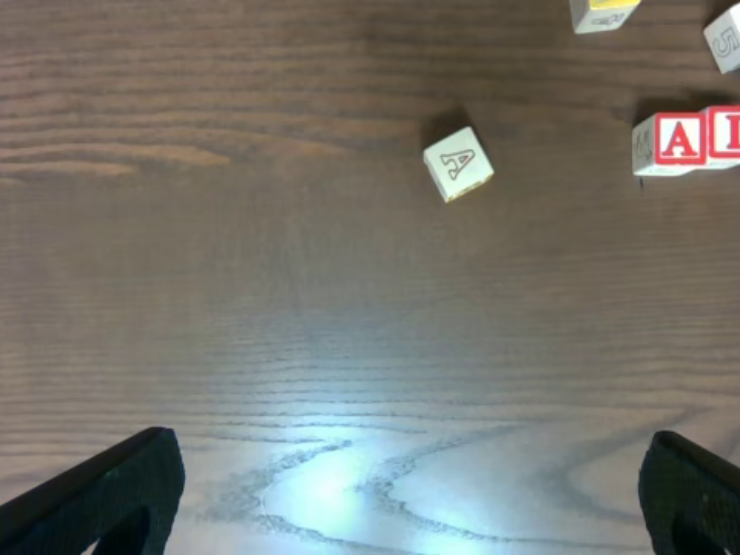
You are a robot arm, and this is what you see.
shallower of the spot at pixel (736,498) and the spot at pixel (401,30) ... the spot at pixel (736,498)
the spot at pixel (578,141) depth estimate ... 302 mm
the spot at pixel (137,219) camera depth ... 328 mm
the spot at pixel (537,48) distance to camera ... 304 mm
